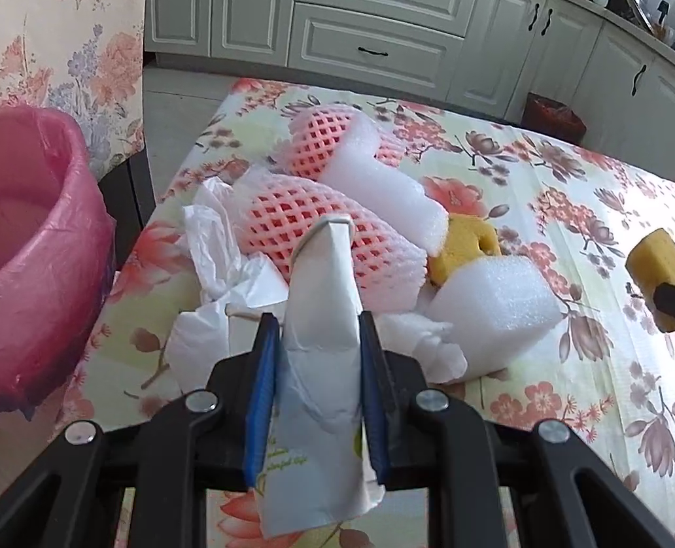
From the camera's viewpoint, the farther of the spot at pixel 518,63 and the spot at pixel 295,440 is the spot at pixel 518,63.
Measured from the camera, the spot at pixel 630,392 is 25.9 centimetres away.
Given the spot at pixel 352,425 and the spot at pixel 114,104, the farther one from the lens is the spot at pixel 114,104.
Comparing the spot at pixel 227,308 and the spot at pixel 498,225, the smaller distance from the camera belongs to the spot at pixel 227,308.
